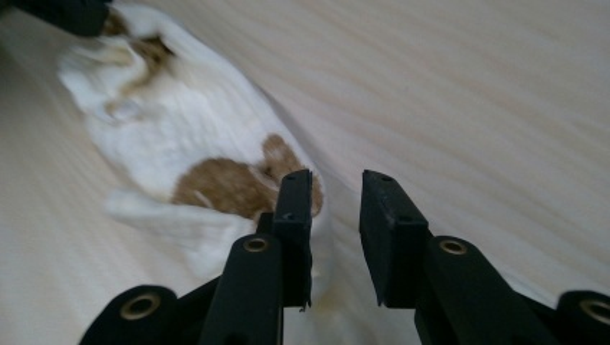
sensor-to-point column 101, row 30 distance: 17.5 cm
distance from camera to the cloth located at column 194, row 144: 15.6 cm
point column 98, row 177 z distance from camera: 17.3 cm
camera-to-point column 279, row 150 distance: 15.3 cm
